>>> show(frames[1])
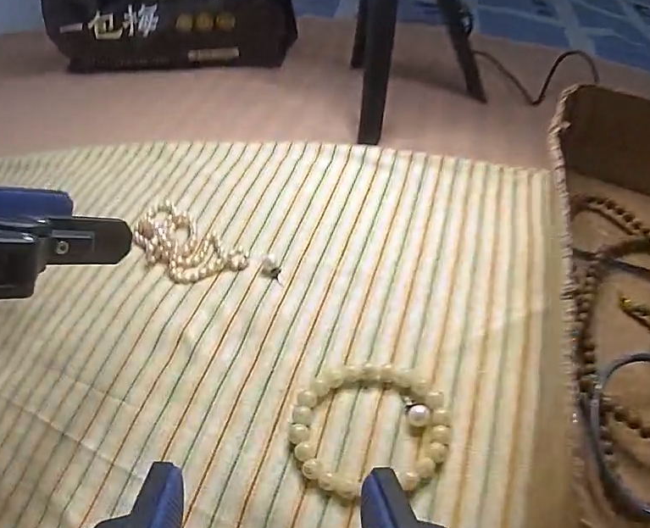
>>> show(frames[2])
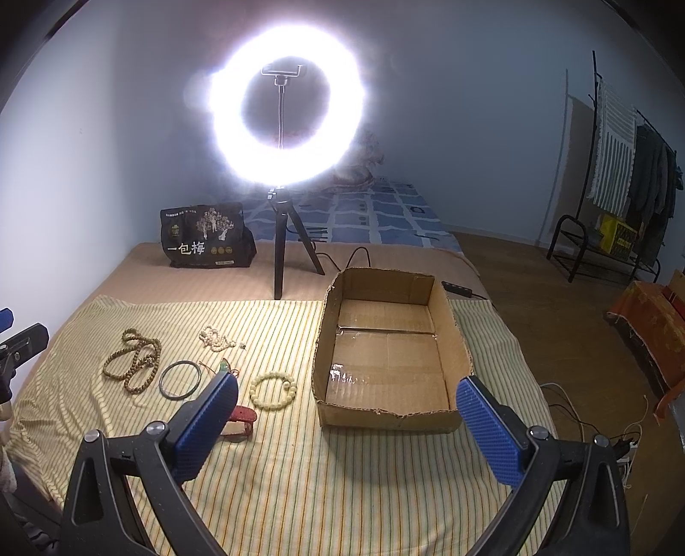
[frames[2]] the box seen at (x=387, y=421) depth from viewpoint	23.7 centimeters.
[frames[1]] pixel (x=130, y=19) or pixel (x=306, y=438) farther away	Pixel (x=130, y=19).
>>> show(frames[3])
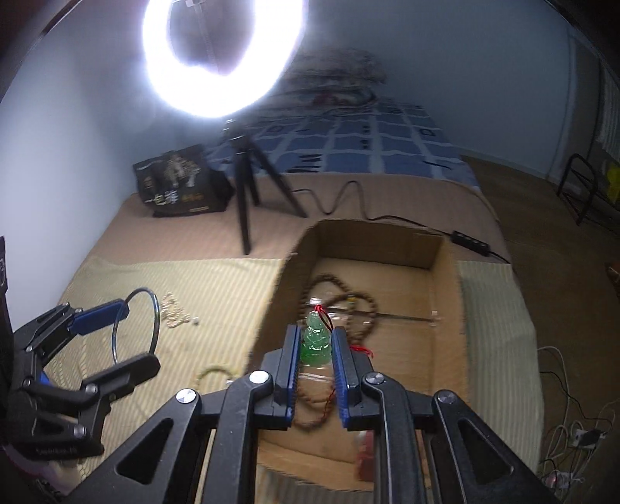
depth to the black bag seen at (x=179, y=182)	41.3 centimeters.
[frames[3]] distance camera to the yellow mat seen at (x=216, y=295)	31.3 centimeters.
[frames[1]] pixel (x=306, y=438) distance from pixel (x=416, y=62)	36.3 centimeters.
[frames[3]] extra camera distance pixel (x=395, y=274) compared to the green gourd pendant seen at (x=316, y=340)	17.3 centimeters.
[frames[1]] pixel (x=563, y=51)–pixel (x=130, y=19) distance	42.6 centimeters.
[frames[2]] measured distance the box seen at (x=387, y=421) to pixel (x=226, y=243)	48.6 centimeters.
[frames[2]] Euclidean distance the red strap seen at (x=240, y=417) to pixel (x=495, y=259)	163.0 centimeters.
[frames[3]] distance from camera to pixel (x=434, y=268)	27.0 centimeters.
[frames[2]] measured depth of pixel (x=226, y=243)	53.2 centimeters.
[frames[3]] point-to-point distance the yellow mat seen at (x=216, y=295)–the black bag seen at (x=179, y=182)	27.5 centimeters.
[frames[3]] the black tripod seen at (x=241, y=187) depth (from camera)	32.2 centimeters.
